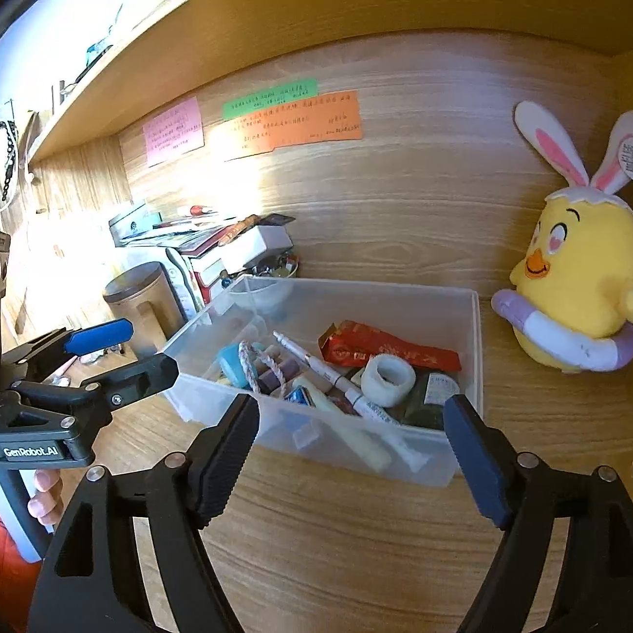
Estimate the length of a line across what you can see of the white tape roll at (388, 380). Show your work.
Real size ~ 4.1 cm
Edge pixels: (374, 403), (400, 358)
Apparent size = sqrt((400 - 374)**2 + (403 - 358)**2) = 52 px
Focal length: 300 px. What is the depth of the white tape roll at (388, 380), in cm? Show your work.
Depth = focal length * real size / apparent size = 300 * 4.1 / 52 = 23.7 cm
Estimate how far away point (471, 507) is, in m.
0.17
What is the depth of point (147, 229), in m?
0.42
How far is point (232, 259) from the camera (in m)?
0.37
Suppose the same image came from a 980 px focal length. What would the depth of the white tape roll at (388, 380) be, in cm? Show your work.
Depth = focal length * real size / apparent size = 980 * 4.1 / 52 = 77.3 cm
